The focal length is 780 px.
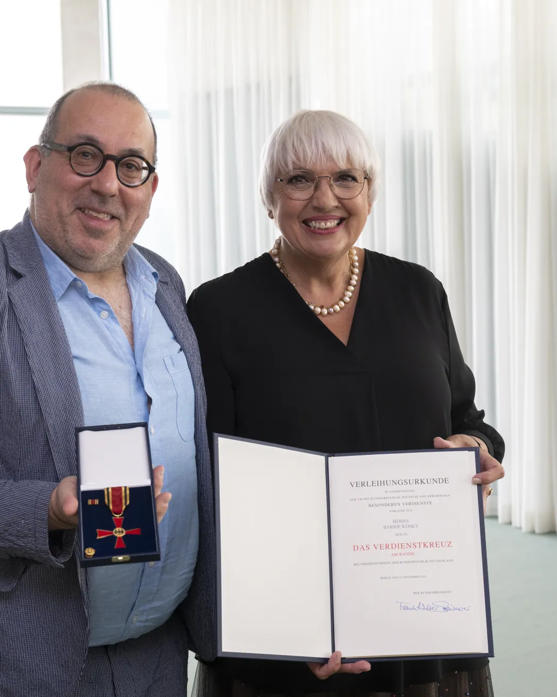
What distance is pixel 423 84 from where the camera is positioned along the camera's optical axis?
4.99m

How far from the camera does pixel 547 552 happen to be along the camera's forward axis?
13.9ft

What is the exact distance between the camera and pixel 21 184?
6.53 m

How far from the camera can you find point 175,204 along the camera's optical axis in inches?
247

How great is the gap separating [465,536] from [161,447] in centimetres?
58

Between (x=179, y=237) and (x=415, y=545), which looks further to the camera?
(x=179, y=237)

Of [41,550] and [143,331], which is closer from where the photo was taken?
[41,550]

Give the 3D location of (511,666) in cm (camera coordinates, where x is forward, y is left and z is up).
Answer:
(309, -92, -126)

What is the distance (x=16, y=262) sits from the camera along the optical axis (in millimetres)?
1379

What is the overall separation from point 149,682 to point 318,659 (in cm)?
36

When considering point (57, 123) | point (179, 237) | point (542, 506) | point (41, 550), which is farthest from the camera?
point (179, 237)

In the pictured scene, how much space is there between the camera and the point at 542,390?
176 inches

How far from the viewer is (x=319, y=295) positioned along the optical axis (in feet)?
5.94

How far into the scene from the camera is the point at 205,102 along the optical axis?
20.1 ft

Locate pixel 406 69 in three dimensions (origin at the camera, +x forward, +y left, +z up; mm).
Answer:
(5044, -833, 1816)

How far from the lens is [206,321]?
5.65 ft

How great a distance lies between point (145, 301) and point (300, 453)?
0.44 m

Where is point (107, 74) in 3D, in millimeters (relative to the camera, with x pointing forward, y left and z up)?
(6452, 1418, 2282)

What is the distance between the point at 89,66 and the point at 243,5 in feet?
4.56

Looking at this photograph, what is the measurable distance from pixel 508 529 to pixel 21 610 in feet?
12.7

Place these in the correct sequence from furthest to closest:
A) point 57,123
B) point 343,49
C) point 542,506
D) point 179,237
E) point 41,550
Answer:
1. point 179,237
2. point 343,49
3. point 542,506
4. point 57,123
5. point 41,550

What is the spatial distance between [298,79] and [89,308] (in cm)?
474

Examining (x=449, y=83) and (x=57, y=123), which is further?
(x=449, y=83)
